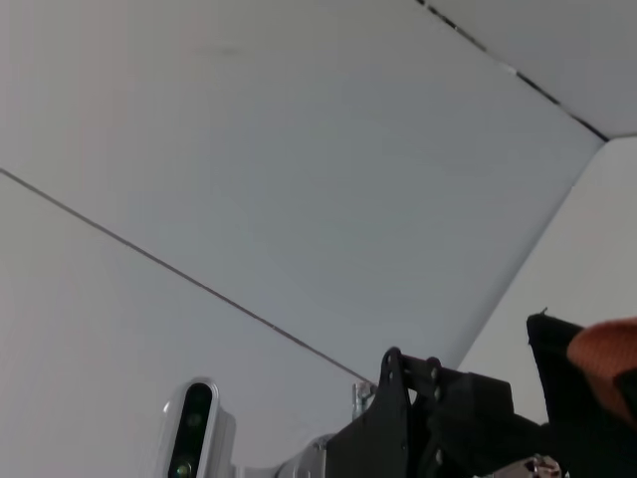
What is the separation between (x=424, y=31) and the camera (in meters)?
0.688

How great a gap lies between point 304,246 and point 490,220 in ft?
0.732

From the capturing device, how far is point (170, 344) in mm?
678

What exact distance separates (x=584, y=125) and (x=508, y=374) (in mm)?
309

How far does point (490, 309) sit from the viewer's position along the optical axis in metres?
0.727

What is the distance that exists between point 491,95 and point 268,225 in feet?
0.980

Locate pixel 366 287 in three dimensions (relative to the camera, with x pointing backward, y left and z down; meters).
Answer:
(-0.707, -0.049, 0.055)

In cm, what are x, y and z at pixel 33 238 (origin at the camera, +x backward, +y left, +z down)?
(-64.8, 31.1, -0.2)

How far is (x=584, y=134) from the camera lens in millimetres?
715

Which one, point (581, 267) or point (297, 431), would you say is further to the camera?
point (297, 431)

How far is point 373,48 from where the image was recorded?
683 millimetres

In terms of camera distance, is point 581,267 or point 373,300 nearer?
point 581,267

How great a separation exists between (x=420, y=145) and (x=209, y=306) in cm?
30.4

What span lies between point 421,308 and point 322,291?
4.74 inches

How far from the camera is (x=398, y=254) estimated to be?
707mm

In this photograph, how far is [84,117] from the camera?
2.128ft

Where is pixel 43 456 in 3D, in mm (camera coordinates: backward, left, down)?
(-668, 309, 237)

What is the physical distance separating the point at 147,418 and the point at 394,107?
45.0 centimetres

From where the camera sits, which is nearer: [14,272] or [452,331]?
[14,272]

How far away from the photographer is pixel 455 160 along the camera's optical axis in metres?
0.705

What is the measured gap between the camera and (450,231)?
712 millimetres
